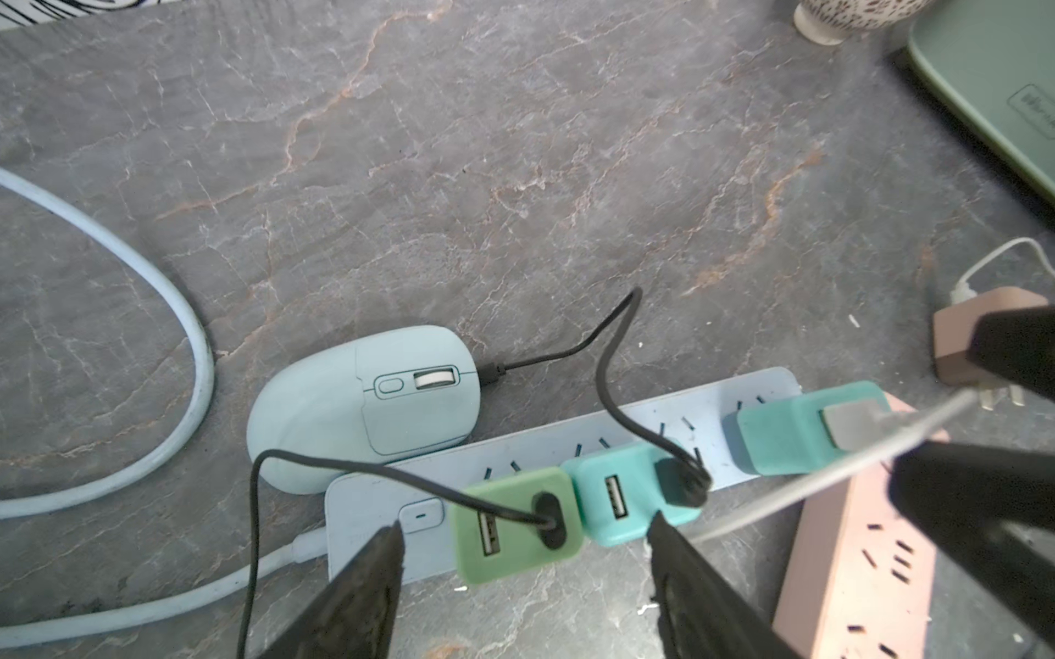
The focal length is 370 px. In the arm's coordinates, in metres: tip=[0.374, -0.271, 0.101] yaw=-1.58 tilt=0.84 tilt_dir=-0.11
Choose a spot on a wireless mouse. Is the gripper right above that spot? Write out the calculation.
Wireless mouse: at (379, 399)
Spot straight below the gripper: (517, 531)
Error right in the picture ≈ -0.056 m
Error up in the picture ≈ 0.044 m
Picture right, in the arm's axes = (cos(yaw), sin(yaw)) = (cos(-1.58), sin(-1.58)) = (-0.009, -1.000)
Picture up, in the arm's axes = (-sin(yaw), cos(yaw)) = (1.000, -0.009)
Move = error right · picture right + error up · picture up = -0.056 · (-0.009, -1.000) + 0.044 · (1.000, -0.009) = (0.045, 0.056) m
Target = tip + move = (0.374, -0.271) + (0.045, 0.056) = (0.419, -0.215) m
Distance to move = √(0.045² + 0.056²) = 0.072 m
Lined up (within 0.02 m)? 0.072 ≥ 0.02, so no
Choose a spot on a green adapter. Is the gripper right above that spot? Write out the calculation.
Green adapter: at (500, 547)
Spot straight below the gripper: (517, 531)
Error right in the picture ≈ -0.005 m
Error up in the picture ≈ -0.004 m
Picture right, in the arm's axes = (cos(yaw), sin(yaw)) = (cos(-1.58), sin(-1.58)) = (-0.009, -1.000)
Picture up, in the arm's axes = (-sin(yaw), cos(yaw)) = (1.000, -0.009)
Move = error right · picture right + error up · picture up = -0.005 · (-0.009, -1.000) + (-0.004) · (1.000, -0.009) = (-0.004, 0.005) m
Target = tip + move = (0.374, -0.271) + (-0.004, 0.005) = (0.370, -0.266) m
Distance to move = √((-0.004)² + 0.005²) = 0.006 m
Lined up (within 0.02 m)? 0.006 < 0.02, so yes
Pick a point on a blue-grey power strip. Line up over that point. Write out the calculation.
Blue-grey power strip: at (368, 502)
Spot straight below the gripper: (517, 531)
Error right in the picture ≈ -0.058 m
Error up in the picture ≈ 0.006 m
Picture right, in the arm's axes = (cos(yaw), sin(yaw)) = (cos(-1.58), sin(-1.58)) = (-0.009, -1.000)
Picture up, in the arm's axes = (-sin(yaw), cos(yaw)) = (1.000, -0.009)
Move = error right · picture right + error up · picture up = -0.058 · (-0.009, -1.000) + 0.006 · (1.000, -0.009) = (0.007, 0.058) m
Target = tip + move = (0.374, -0.271) + (0.007, 0.058) = (0.381, -0.213) m
Distance to move = √(0.007² + 0.058²) = 0.058 m
Lined up already (within 0.02 m)? 0.058 ≥ 0.02, so no
